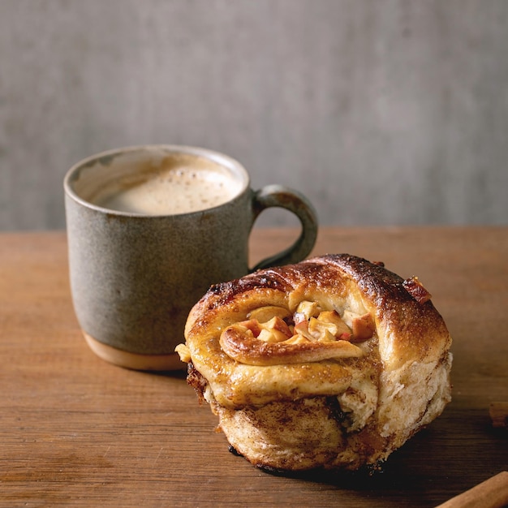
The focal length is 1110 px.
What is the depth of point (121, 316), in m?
0.494
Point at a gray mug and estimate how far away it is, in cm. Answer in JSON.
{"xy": [161, 243], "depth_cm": 48.0}
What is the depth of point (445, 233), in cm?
64.7
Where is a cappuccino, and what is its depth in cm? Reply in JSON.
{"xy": [171, 188], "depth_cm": 52.9}
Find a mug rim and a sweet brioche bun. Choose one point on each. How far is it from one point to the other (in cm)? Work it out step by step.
Mug rim: pixel (146, 148), depth: about 54.3 cm
Sweet brioche bun: pixel (316, 368), depth: about 41.0 cm
Gap across the image: about 12.0 cm
Depth gap = 54.3 - 41.0 = 13.3 cm
Straight-line distance = sqrt(gap across the image^2 + depth gap^2) = sqrt(12.0^2 + 13.3^2) = 17.9 cm
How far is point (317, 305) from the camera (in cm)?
44.3
